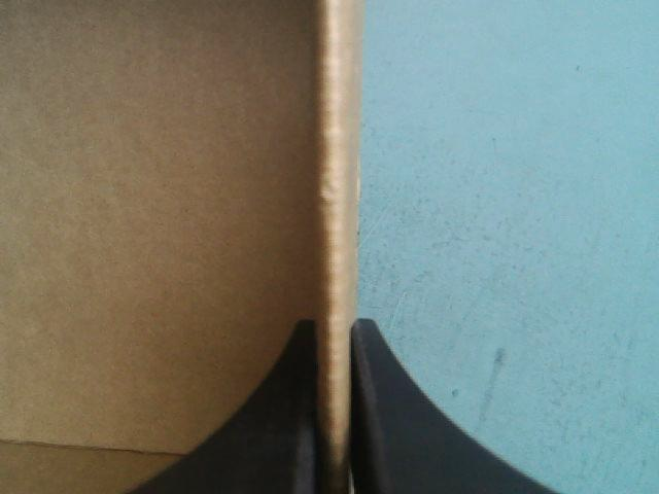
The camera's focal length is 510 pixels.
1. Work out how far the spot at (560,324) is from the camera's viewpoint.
Roughly 13.2in from the viewpoint.
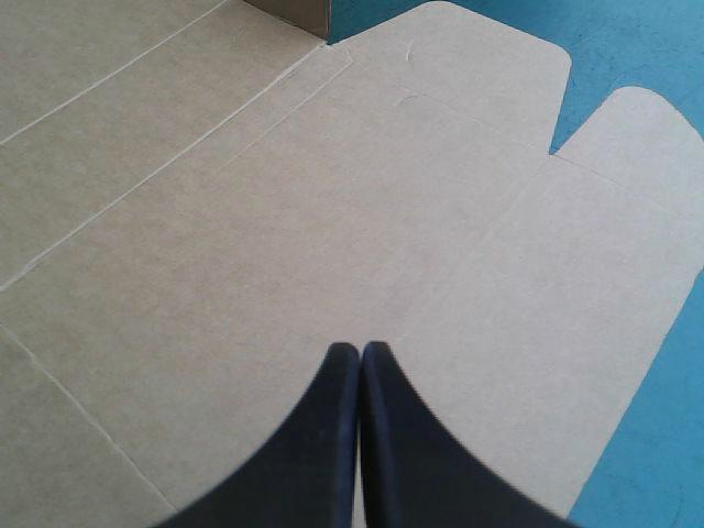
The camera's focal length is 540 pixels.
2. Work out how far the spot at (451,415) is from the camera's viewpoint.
Roughly 9.8in from the viewpoint.
